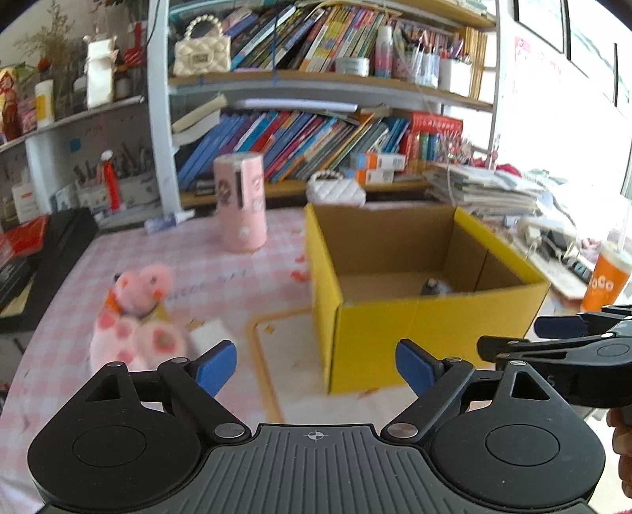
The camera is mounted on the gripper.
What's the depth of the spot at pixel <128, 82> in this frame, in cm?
~49 centimeters
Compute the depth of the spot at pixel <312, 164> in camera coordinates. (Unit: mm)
~741 millimeters
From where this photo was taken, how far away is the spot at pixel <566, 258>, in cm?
~49 centimeters
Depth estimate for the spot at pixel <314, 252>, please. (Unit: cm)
~33 centimeters
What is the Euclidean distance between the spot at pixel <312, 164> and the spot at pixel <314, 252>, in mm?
~489 millimeters
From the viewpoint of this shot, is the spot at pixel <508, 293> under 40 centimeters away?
Yes
